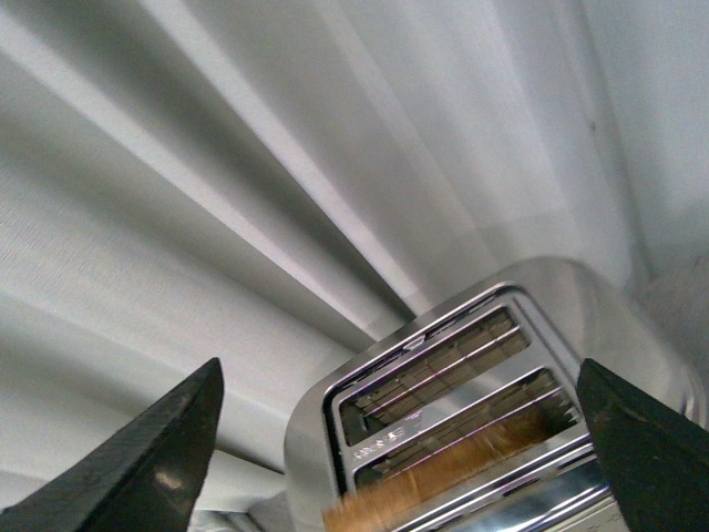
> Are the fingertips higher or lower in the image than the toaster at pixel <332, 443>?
Higher.
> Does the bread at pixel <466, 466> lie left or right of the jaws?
Right.
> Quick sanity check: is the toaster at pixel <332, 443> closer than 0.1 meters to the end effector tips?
No.
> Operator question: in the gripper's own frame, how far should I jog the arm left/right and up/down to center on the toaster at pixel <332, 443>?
Left 2.3 centimeters and down 18.3 centimeters.
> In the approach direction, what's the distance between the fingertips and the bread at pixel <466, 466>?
8.0 centimeters.
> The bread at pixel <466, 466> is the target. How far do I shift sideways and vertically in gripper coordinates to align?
Right 5.4 centimeters and down 14.4 centimeters.
